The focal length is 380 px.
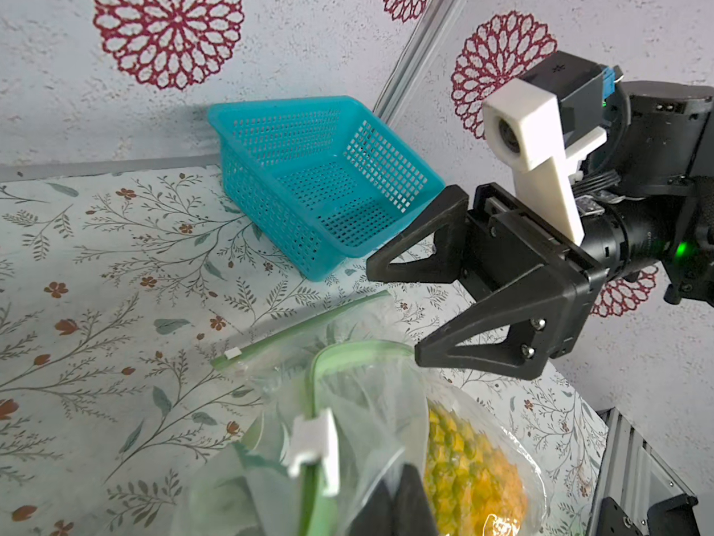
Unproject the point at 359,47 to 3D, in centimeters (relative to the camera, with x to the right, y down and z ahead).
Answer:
(0.7, -35.6, 66.2)

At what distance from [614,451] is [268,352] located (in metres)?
0.60

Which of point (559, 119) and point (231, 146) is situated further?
point (231, 146)

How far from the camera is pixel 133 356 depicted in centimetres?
38.3

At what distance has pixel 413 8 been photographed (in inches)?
26.59

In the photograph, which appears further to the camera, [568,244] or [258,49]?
[258,49]

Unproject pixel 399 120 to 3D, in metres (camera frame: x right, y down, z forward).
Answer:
(0.096, -0.309, 0.847)

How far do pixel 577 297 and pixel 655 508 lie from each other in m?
0.43

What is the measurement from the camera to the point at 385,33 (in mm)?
678

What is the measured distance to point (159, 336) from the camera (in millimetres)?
405

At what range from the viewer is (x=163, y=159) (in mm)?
583

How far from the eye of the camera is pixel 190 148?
60.1 centimetres

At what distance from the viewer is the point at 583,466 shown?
21.83 inches

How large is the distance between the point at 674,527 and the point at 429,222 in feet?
1.54

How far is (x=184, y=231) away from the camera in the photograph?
1.630 feet

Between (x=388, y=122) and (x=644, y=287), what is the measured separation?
582 millimetres

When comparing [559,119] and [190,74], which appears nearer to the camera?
[559,119]

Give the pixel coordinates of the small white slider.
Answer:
(315,444)
